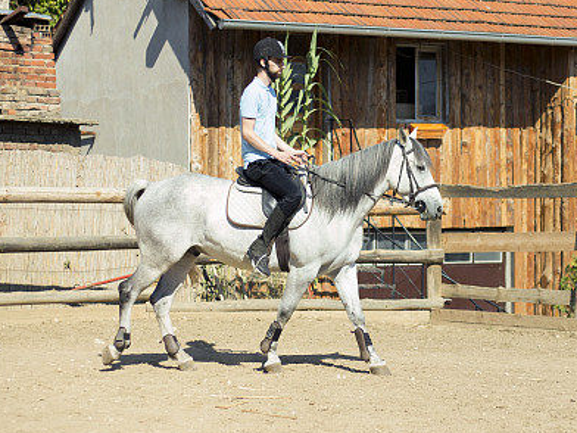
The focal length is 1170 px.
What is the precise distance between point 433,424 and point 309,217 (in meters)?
2.67

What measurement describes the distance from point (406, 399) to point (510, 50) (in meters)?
11.9

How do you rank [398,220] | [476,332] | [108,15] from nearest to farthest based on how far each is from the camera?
1. [476,332]
2. [398,220]
3. [108,15]

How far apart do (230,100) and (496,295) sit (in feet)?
18.8

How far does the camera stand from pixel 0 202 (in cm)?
1281

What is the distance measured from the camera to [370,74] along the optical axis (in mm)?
18130

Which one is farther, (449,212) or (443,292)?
(449,212)

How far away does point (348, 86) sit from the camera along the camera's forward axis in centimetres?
1800

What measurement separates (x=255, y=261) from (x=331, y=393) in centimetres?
150

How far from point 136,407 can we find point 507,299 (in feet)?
22.3

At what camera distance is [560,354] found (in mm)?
10884

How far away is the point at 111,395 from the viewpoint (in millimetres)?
8166

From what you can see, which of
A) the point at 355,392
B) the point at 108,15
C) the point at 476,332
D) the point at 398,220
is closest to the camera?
the point at 355,392

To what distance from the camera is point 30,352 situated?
1065cm

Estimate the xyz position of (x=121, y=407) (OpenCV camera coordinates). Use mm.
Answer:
(-1065, 1223, 7693)

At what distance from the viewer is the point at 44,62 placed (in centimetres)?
2050

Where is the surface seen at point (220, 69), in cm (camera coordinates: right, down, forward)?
(-101, -217, 1747)

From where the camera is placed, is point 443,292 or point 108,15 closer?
point 443,292

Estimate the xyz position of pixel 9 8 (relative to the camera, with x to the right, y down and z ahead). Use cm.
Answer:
(-578, -434, 2493)

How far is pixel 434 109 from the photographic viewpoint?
18.7m

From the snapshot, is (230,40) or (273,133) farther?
(230,40)

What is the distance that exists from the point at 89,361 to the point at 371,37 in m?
9.62

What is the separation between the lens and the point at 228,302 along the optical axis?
13535 mm
